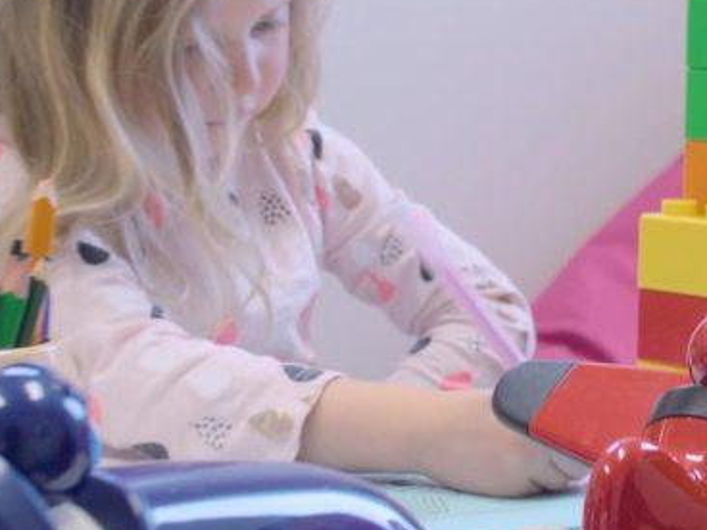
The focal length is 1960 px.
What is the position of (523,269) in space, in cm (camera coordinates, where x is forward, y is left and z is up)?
(205, -18, -1)

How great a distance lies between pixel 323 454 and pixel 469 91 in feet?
3.59

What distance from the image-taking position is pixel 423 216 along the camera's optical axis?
1287 mm

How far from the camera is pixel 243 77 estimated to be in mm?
1062

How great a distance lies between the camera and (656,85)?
216 cm

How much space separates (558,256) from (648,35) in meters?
0.27

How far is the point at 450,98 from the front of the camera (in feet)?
6.44

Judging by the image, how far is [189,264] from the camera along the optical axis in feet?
3.57

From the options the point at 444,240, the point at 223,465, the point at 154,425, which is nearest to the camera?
the point at 223,465

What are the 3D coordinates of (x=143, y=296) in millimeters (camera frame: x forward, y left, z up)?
(1025, 107, -16)

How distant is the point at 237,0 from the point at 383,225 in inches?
9.3

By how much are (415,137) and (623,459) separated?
1.37 metres

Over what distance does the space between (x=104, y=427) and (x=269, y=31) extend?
0.26 meters

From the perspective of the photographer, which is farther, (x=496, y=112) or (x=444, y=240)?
(x=496, y=112)

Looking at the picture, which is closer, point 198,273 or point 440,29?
point 198,273

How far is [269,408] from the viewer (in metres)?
0.93

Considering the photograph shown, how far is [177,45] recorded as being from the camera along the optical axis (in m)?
1.03

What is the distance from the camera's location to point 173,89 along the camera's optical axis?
1048mm

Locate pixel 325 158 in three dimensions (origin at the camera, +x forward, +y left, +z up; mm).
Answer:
(1226, 17, 66)

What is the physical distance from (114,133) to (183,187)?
0.06m

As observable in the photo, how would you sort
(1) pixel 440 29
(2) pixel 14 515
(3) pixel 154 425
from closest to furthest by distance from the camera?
(2) pixel 14 515, (3) pixel 154 425, (1) pixel 440 29

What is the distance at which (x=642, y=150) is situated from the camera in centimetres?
216

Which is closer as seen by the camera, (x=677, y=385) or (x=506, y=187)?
(x=677, y=385)
